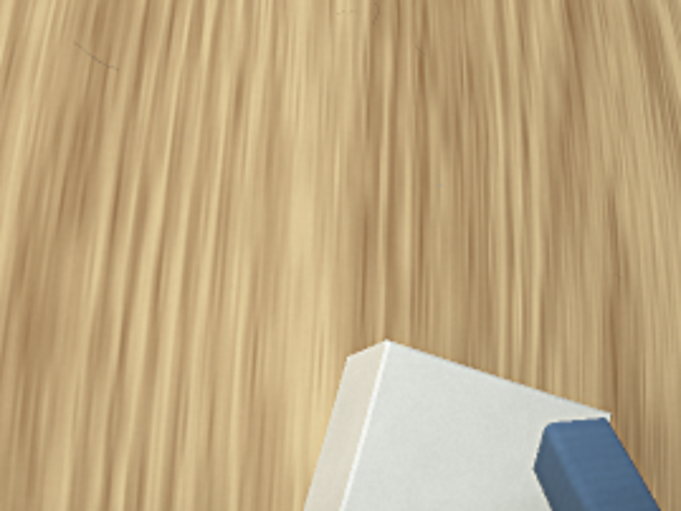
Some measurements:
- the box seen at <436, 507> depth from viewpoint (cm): 16.9
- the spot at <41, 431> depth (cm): 17.7
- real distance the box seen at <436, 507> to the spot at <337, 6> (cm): 14.5
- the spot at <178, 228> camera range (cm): 19.9
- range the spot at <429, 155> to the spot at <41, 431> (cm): 12.9
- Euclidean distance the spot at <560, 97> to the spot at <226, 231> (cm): 11.7
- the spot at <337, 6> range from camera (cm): 23.0
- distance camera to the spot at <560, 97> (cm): 24.5
